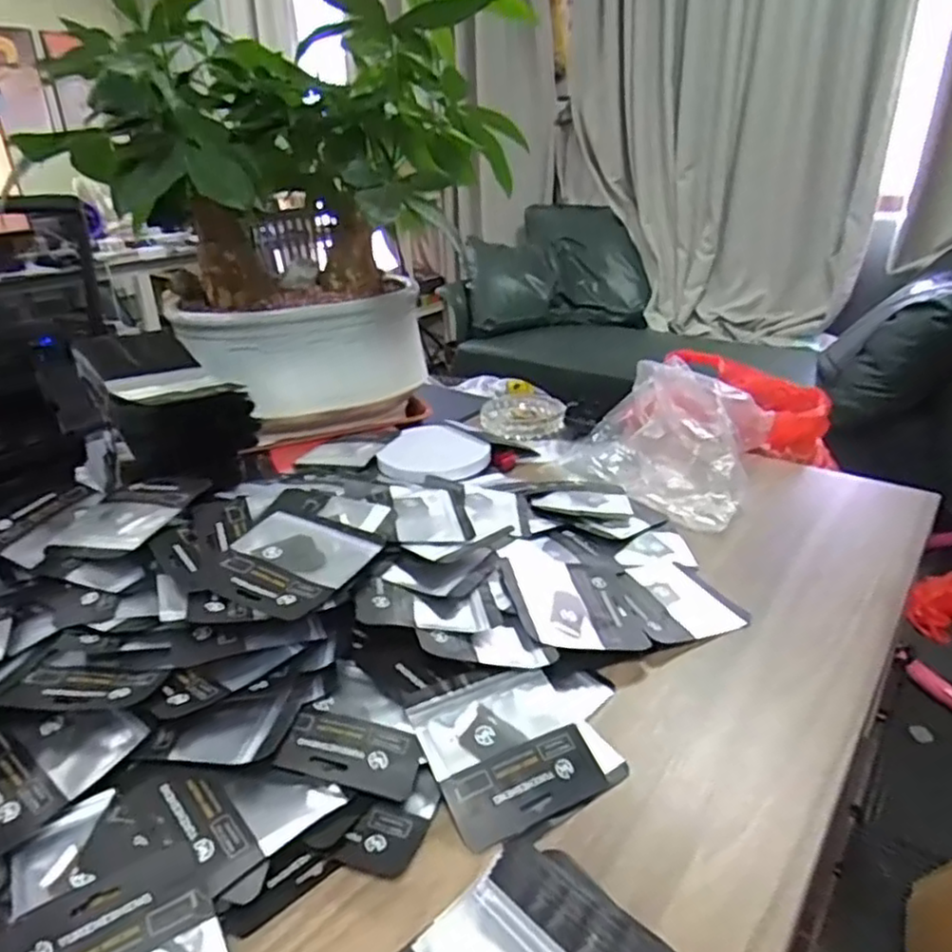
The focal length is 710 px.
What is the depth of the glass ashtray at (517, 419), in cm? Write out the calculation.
Edge pixels: (478, 419), (565, 414)
Actual size ≈ 12.6 cm
Size in pixels = √((565 - 478)² + (419 - 414)²) = 87 px
Depth = focal length · actual size / size in pixels = 710 · 12.6 / 87 = 102.8 cm
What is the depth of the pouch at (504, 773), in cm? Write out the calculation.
Edge pixels: (430, 769), (613, 688)
Actual size ≈ 13.2 cm
Size in pixels = √((613 - 430)² + (769 - 688)²) = 200 px
Depth = focal length · actual size / size in pixels = 710 · 13.2 / 200 = 46.9 cm
